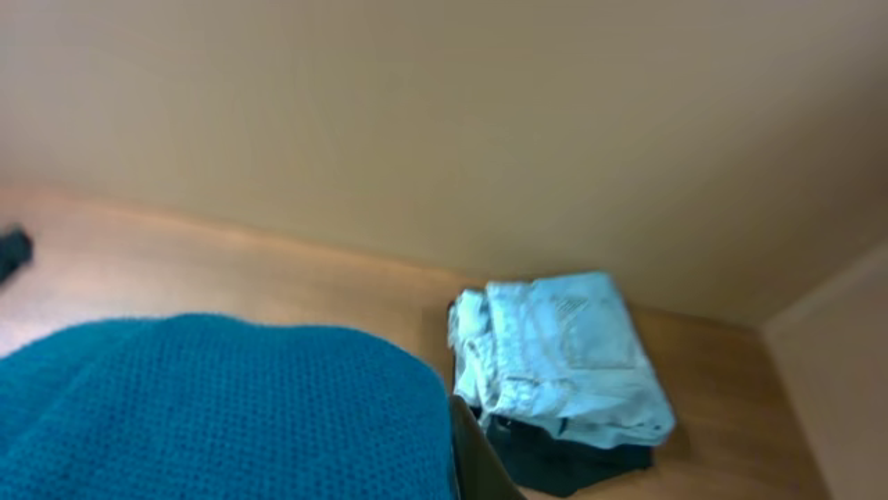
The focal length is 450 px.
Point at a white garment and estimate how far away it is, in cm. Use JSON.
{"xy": [552, 365], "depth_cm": 58.9}
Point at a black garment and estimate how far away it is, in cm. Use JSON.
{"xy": [557, 465], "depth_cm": 56.5}
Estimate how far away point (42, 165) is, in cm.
75.2
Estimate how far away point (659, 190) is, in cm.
60.0
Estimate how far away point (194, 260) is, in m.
0.74
